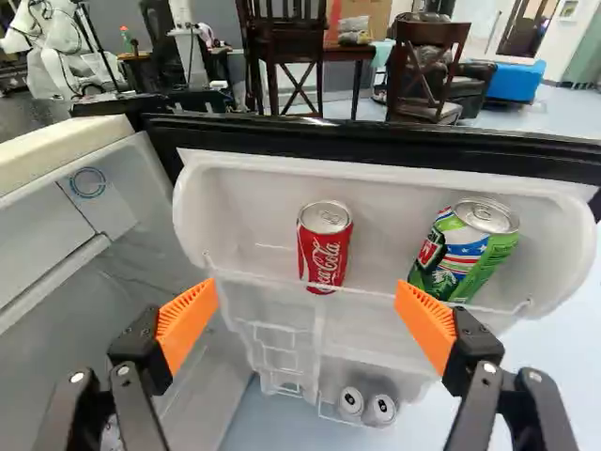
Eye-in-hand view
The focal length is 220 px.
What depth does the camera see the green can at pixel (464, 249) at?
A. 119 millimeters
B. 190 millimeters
B
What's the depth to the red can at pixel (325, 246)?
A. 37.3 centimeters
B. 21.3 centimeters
B
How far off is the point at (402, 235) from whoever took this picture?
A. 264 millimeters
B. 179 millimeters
A
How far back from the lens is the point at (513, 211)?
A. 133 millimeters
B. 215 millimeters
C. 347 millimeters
B
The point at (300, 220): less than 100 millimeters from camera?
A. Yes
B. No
B
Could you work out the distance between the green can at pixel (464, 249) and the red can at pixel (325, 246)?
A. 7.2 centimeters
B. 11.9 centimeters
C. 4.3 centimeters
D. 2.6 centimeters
B
